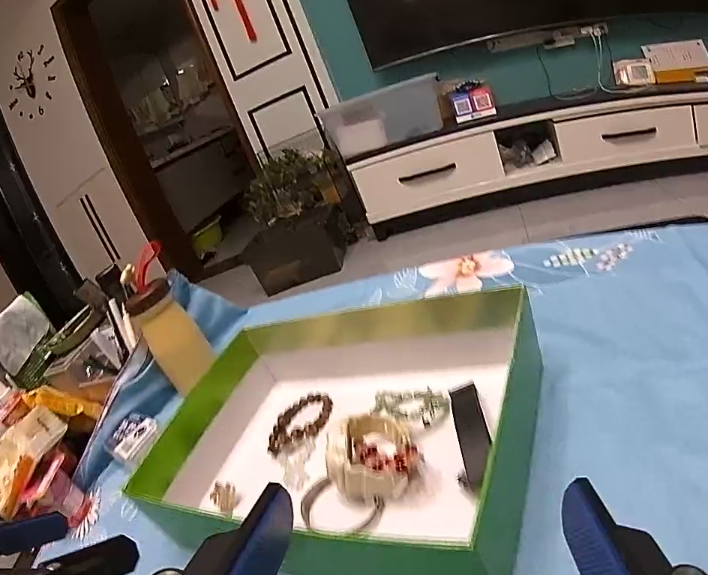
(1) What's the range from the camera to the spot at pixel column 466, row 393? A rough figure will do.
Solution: 312 millimetres
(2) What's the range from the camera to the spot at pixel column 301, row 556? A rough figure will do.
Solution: 223 millimetres
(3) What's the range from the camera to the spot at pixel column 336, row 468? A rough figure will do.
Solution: 279 millimetres
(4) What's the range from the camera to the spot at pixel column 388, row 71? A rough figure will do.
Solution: 1947 millimetres
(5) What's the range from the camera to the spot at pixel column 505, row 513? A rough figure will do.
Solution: 199 millimetres
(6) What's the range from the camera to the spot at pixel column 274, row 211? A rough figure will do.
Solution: 2144 millimetres
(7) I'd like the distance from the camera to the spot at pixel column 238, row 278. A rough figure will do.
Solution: 2480 millimetres
